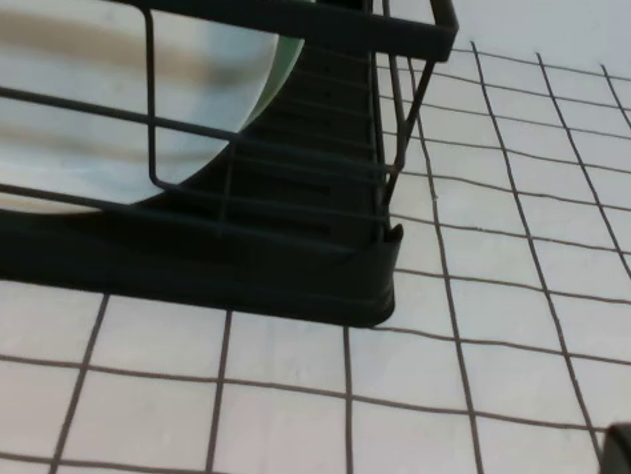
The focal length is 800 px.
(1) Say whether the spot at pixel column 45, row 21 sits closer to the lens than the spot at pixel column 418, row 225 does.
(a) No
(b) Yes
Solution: b
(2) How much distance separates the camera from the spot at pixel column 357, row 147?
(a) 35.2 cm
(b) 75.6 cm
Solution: a
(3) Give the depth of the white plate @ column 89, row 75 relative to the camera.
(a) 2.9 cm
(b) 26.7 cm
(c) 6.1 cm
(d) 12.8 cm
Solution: b
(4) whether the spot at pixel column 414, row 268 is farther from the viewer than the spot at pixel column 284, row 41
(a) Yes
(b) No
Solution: a
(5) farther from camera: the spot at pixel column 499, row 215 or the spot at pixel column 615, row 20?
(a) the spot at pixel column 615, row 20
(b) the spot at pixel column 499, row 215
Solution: a
